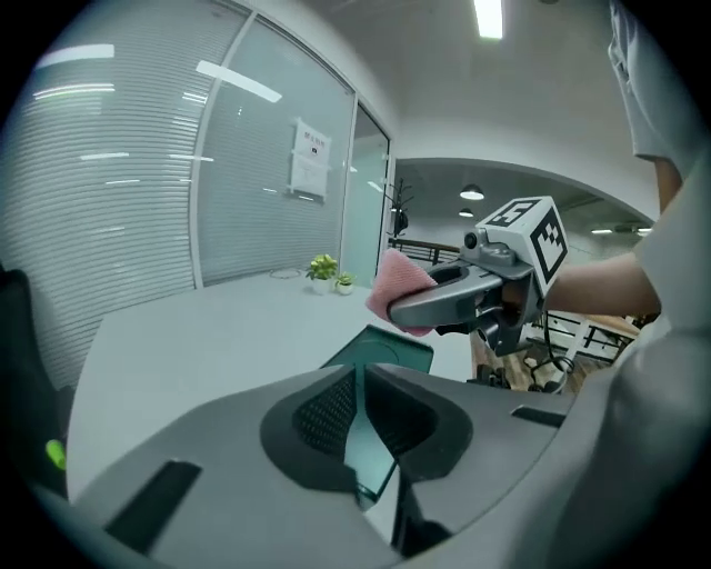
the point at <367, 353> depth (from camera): 26 centimetres.
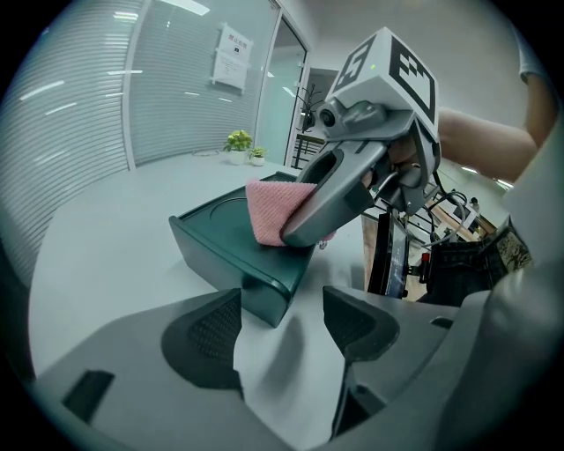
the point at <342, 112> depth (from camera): 10 centimetres.
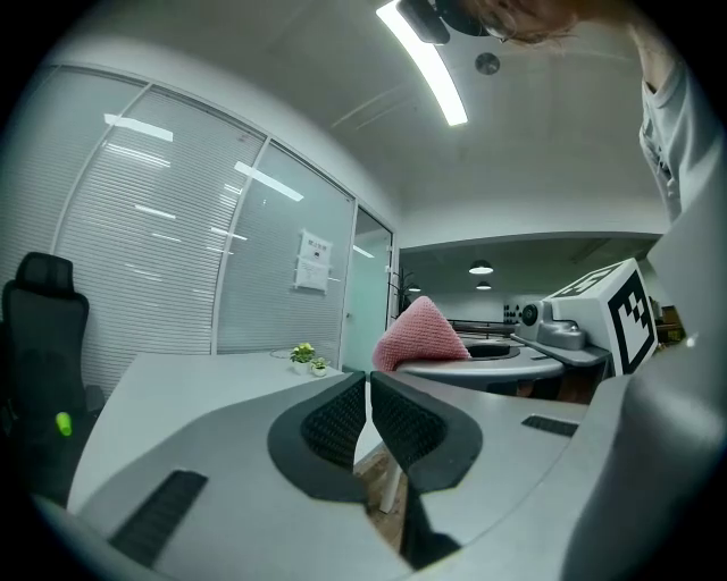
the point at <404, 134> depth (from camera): 188 centimetres.
